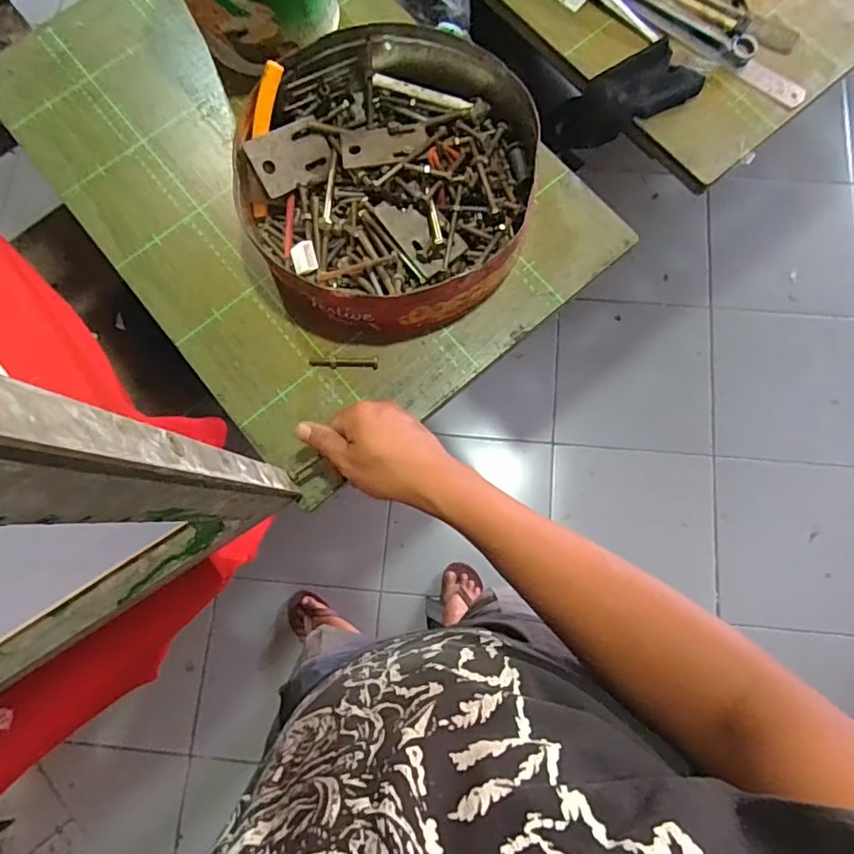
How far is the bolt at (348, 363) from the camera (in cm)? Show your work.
Edge pixels: (308, 363), (378, 363)
True size ≈ 6.3 cm
Size in pixels = 378 - 308 = 70 px
Focal length ≈ 550 px
Depth = focal length · true size / size in pixels = 550 · 6.3 / 70 = 49.5 cm
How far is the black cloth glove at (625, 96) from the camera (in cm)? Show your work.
Edge pixels: (549, 144), (688, 67)
True size ≈ 16.3 cm
Size in pixels = √((688 - 549)² + (144 - 67)²) = 159 px
Depth = focal length · true size / size in pixels = 550 · 16.3 / 159 = 56.4 cm
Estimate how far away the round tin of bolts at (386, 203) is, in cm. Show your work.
Edge pixels: (382, 23), (382, 343)
True size ≈ 29.2 cm
Size in pixels = 343 - 23 = 320 px
Depth = focal length · true size / size in pixels = 550 · 29.2 / 320 = 50.2 cm
